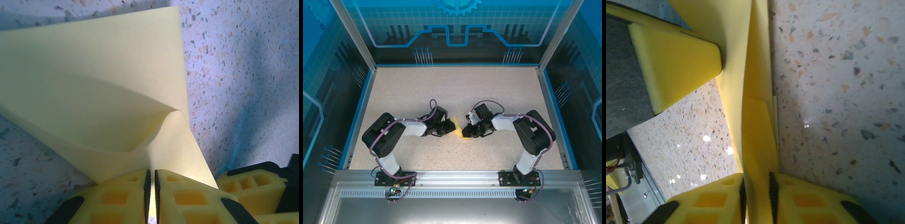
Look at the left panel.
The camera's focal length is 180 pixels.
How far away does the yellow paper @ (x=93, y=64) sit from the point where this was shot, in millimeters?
63 mm
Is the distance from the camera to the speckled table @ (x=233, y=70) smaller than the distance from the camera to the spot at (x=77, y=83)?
No
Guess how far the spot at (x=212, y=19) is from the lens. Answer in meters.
0.103 m
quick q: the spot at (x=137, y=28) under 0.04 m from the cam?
No
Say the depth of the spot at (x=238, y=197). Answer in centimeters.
12.8 cm
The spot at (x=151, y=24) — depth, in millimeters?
76 mm
